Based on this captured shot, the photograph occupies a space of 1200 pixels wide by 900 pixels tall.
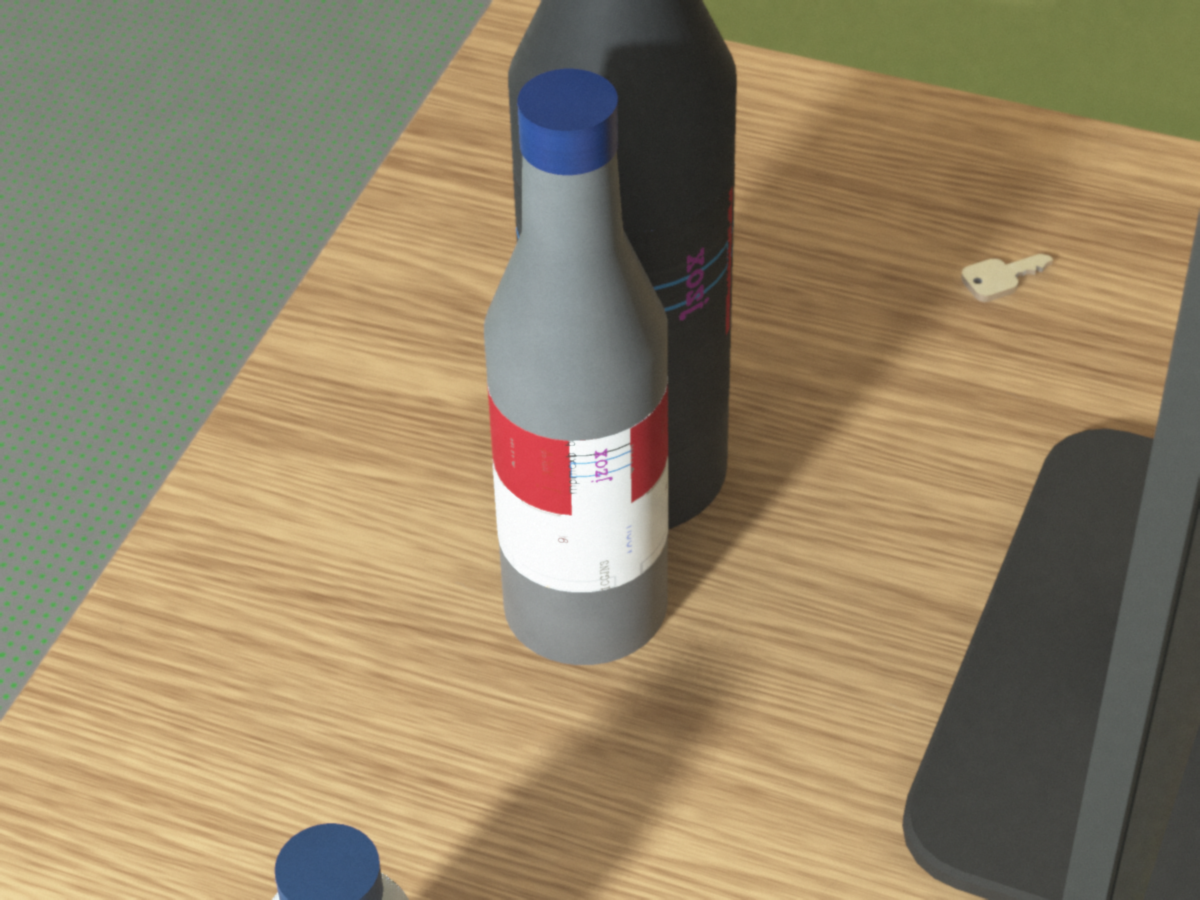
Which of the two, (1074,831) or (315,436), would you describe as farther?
(315,436)

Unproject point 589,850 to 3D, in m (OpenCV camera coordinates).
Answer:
(-0.004, 0.134, 0.848)

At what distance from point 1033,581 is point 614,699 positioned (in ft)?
0.52

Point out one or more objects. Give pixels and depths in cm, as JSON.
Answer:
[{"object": "bottle", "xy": [578, 393], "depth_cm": 80.5}]

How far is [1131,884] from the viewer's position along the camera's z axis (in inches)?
22.18

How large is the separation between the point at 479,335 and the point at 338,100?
131.5 cm

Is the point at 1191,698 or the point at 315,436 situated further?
the point at 315,436

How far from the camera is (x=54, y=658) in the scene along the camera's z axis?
2.986 ft

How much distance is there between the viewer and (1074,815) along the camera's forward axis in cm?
84.2

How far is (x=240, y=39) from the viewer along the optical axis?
7.750ft

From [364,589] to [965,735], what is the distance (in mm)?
226

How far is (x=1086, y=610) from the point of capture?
90.3 centimetres

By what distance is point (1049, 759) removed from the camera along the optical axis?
858mm

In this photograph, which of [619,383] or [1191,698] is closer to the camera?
[1191,698]

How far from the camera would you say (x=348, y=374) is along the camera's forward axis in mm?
1009

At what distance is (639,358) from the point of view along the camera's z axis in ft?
2.65

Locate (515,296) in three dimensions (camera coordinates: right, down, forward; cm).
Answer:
(-2.7, -4.9, 80.0)

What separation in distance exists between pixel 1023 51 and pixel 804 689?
0.56 m
